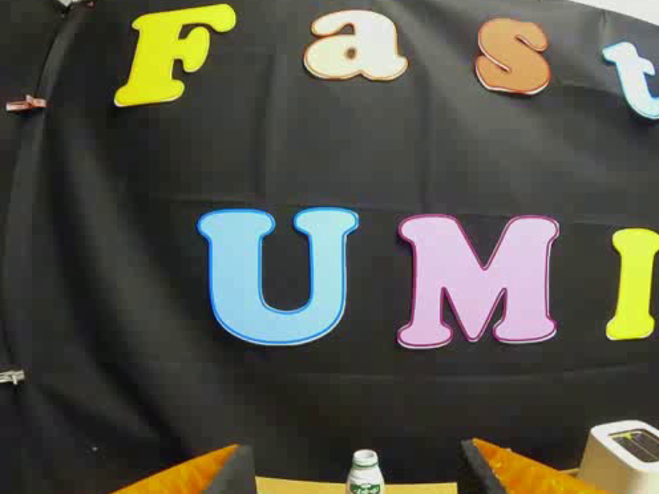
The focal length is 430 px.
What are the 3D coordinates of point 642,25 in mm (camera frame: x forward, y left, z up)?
(875, -953, 791)

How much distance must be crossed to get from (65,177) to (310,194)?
0.600 meters

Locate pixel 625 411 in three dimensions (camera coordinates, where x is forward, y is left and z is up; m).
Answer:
(0.789, -0.723, -0.459)

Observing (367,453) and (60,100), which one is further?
(60,100)

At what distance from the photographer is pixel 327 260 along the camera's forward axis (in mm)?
855

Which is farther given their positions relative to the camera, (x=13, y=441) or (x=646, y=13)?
(x=646, y=13)

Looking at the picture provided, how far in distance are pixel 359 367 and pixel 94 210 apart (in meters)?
0.707

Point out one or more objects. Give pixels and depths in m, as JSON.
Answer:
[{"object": "toaster", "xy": [633, 461], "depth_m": 0.449}]

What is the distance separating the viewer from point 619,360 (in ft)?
2.630

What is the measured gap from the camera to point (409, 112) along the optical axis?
872 millimetres

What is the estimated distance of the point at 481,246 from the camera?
846 millimetres

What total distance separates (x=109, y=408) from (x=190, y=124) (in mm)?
762

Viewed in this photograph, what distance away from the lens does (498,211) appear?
0.850 m

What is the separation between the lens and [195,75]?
893 millimetres

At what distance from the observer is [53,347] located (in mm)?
845

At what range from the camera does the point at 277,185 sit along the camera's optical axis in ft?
2.846

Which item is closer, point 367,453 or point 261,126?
point 367,453

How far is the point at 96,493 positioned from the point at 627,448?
3.907 feet
